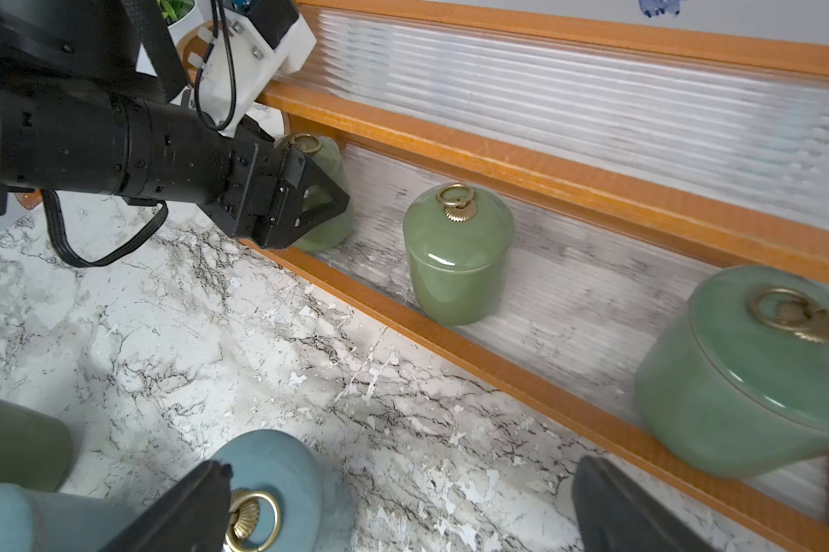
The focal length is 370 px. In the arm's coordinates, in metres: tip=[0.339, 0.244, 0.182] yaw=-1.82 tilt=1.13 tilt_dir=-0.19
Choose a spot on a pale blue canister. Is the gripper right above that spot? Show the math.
Pale blue canister: pixel (283, 475)
Spot straight below the gripper: (436, 540)
Gap right in the picture ~ -0.071 m
Gap up in the picture ~ 0.019 m
Picture right, in the arm's axes = (cos(yaw), sin(yaw)) = (cos(-1.82), sin(-1.82)) = (-0.247, -0.969)
Picture up, in the arm's axes = (-sin(yaw), cos(yaw)) = (0.969, -0.247)
Move = gap right * picture right + gap up * picture up = -0.071 * (-0.247, -0.969) + 0.019 * (0.969, -0.247) = (0.036, 0.064) m
Target = tip + move = (0.339, 0.244) + (0.036, 0.064) = (0.375, 0.308) m
Length of the move = sqrt(0.036**2 + 0.064**2) = 0.073 m
Lined up (within 0.02 m)? 0.073 >= 0.02, so no
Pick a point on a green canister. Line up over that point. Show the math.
Green canister: pixel (457, 218)
Spot straight below the gripper: (436, 540)
Gap right in the picture ~ 0.027 m
Gap up in the picture ~ 0.152 m
Picture right, in the arm's axes = (cos(yaw), sin(yaw)) = (cos(-1.82), sin(-1.82)) = (-0.247, -0.969)
Picture up, in the arm's axes = (-sin(yaw), cos(yaw)) = (0.969, -0.247)
Move = gap right * picture right + gap up * picture up = 0.027 * (-0.247, -0.969) + 0.152 * (0.969, -0.247) = (0.141, -0.064) m
Target = tip + move = (0.339, 0.244) + (0.141, -0.064) = (0.480, 0.180) m
Length of the move = sqrt(0.141**2 + (-0.064)**2) = 0.155 m
Lined up to begin with (within 0.02 m)? 0.155 >= 0.02, so no
